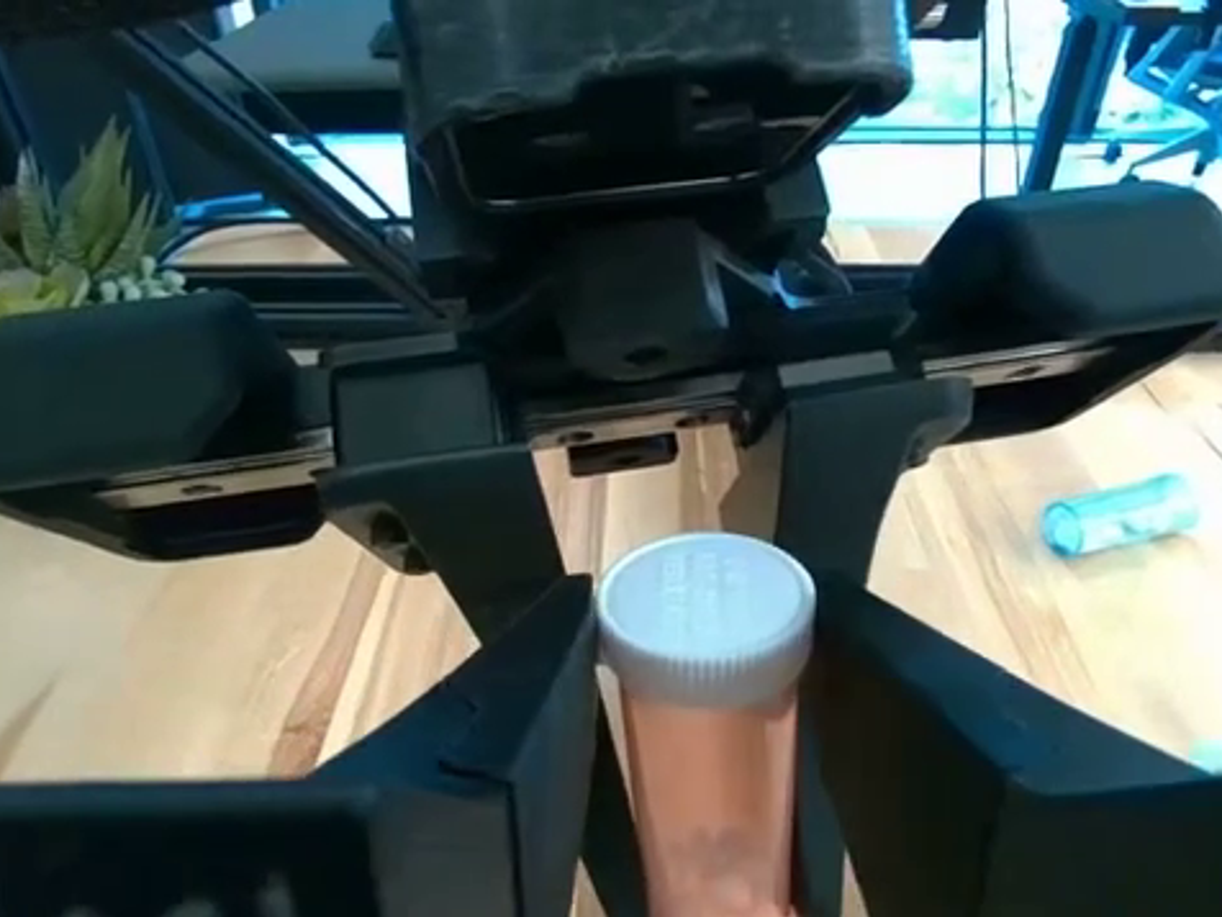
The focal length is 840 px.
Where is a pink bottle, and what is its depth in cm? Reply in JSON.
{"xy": [707, 594], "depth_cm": 9.9}
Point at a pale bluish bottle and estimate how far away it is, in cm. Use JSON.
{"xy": [1130, 515], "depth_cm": 34.0}
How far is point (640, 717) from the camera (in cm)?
10.0
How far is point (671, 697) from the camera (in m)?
0.095
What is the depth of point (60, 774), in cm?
26.3
